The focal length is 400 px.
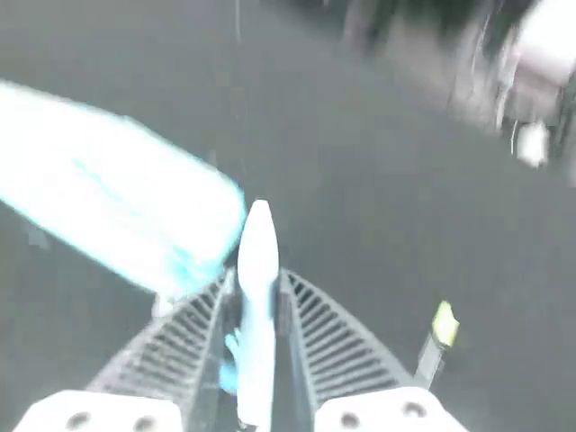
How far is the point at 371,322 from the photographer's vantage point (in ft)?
1.03

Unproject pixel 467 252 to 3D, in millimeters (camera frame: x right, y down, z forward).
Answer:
(147, 31, 347)

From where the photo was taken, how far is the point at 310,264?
320mm

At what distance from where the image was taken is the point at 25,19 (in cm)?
33.2

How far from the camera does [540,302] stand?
0.34 meters

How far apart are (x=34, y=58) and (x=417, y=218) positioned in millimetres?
340

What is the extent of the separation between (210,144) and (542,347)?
319mm

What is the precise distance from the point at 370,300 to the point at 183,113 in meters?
0.21

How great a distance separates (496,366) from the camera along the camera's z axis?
1.059ft

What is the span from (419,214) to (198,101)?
21.2 centimetres

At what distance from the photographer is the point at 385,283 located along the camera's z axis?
0.33 metres

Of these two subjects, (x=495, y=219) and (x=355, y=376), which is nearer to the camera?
(x=355, y=376)

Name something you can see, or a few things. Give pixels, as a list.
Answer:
- pouch (117, 216)
- pen (258, 261)

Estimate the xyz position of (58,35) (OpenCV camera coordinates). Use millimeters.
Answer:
(-195, -149, 333)

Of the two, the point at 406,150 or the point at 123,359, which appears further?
the point at 406,150

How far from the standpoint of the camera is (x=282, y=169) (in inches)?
13.30

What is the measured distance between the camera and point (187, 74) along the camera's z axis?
0.35m
